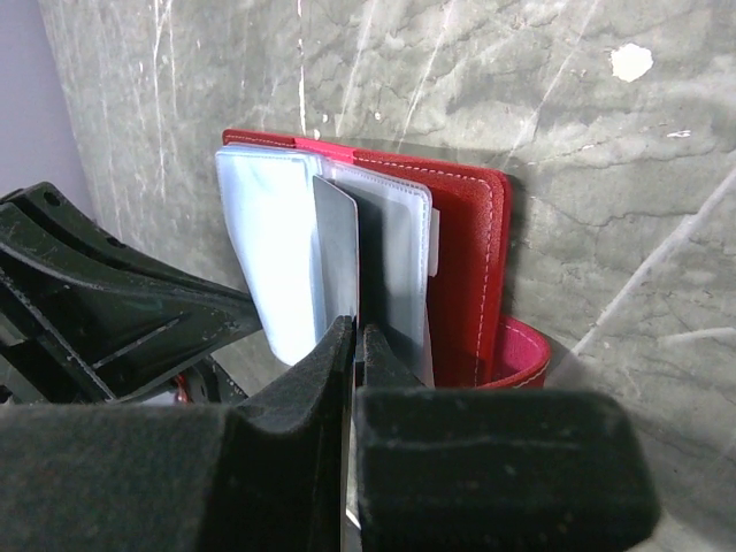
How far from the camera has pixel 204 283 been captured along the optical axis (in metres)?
0.223

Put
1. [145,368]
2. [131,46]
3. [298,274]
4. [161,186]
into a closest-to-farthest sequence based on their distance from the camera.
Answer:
[298,274] < [145,368] < [131,46] < [161,186]

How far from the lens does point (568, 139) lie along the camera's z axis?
0.101 metres

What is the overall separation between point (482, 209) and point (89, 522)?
10.4 cm

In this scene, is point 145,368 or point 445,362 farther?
point 145,368

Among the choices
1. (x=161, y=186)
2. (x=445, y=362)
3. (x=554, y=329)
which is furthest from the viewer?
(x=161, y=186)

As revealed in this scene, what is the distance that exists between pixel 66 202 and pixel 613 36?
23.0cm

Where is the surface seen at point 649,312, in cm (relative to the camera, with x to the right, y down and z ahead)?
(6.0, 0.9, 9.9)

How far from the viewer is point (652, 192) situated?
0.301 ft

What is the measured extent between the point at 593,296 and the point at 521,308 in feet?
0.069

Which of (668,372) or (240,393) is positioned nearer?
(668,372)

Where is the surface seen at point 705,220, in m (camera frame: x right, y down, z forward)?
(0.063, -0.010, 0.086)

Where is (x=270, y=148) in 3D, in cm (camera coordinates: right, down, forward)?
(-4.4, -5.1, 18.8)

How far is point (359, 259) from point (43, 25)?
22.81 inches

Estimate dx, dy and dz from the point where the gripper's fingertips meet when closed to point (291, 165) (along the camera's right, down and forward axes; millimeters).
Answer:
(-30, -58, 24)

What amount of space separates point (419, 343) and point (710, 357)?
6.7 centimetres

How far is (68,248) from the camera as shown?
195 millimetres

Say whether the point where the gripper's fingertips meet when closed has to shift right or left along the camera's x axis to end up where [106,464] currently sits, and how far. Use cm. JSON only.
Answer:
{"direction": "left", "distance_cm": 1.6}

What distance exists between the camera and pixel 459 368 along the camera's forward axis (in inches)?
5.40

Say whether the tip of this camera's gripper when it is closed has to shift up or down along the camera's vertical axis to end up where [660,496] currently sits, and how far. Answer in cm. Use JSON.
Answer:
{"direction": "down", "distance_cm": 3.7}

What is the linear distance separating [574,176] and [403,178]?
50 millimetres

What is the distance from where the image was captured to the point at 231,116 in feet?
0.724

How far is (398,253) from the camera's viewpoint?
0.418 ft

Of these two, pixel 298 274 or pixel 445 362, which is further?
pixel 298 274

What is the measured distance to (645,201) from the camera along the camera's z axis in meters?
0.093

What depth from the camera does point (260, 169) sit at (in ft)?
0.611

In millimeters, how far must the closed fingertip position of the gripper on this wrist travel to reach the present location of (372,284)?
15
